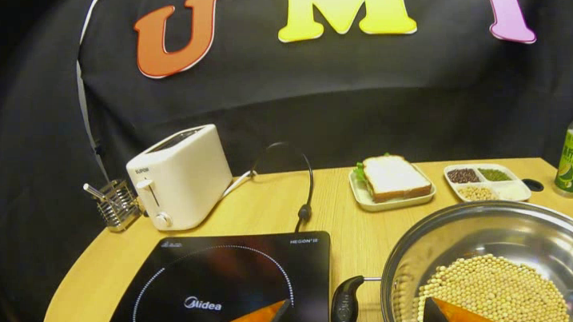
Camera-to-light wooden table at pixel column 333, row 204 range, in cm? Return JSON. Answer: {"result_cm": 43.0}
I'm trying to figure out if the spot at pixel column 378, row 261 or the spot at pixel column 249, row 125 is closer to the camera. Which? Return JSON. Answer: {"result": "spot at pixel column 378, row 261"}
Compute the depth of the spot at pixel column 478, row 245 in camera coordinates. (Unit: cm) Return JSON. Answer: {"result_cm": 21.5}
Is the spot at pixel column 427, row 35 nearer to the point the photo was taken from than the spot at pixel column 555, row 304? Return JSON. Answer: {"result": false}
How far are the light wooden table at pixel column 333, row 204 and the spot at pixel column 478, row 245 from each other, in cm? Return JSON. Answer: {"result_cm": 25.5}
Find the distance between the spot at pixel column 240, row 66 and the camera. (Unit: cm) Return JSON. Answer: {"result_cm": 60.6}
